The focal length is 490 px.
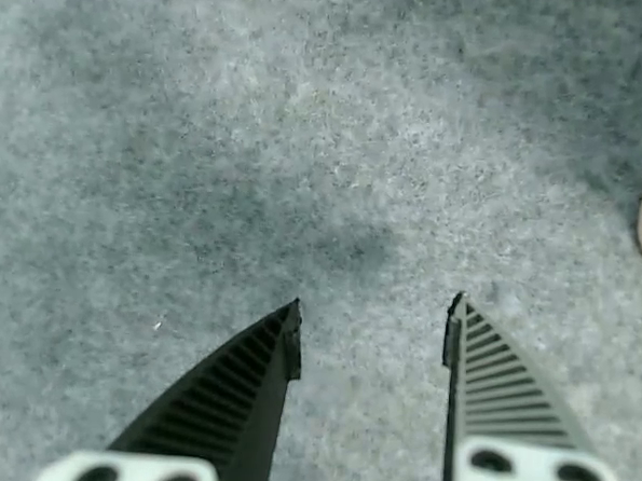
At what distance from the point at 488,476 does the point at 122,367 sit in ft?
0.432

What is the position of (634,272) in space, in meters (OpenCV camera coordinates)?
(0.091, 0.009, 0.140)

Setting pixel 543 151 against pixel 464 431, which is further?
pixel 543 151

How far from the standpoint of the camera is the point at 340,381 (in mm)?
152

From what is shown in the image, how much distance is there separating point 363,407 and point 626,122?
11.5 cm

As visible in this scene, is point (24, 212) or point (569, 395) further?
point (24, 212)

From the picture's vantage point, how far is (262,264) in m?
0.158

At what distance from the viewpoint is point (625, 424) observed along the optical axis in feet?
0.454

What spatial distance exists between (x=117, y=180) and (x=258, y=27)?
70 mm

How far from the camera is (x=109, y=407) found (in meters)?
0.166

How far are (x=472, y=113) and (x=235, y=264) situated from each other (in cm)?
8.8

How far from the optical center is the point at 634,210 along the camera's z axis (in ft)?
0.464

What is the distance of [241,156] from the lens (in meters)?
0.161

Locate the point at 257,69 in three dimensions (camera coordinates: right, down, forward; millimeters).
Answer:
(-21, -56, 161)

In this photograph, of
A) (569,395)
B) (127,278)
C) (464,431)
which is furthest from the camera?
(127,278)

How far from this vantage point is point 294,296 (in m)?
0.155

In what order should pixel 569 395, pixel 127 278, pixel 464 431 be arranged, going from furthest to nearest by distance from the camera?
pixel 127 278 > pixel 569 395 > pixel 464 431

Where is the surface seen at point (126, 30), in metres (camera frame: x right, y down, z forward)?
(-0.067, -0.072, 0.169)

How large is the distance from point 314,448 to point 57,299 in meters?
0.101

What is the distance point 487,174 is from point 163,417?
0.112 m

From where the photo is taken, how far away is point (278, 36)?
0.160m

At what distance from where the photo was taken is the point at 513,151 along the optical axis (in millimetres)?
147

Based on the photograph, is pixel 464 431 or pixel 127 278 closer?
pixel 464 431
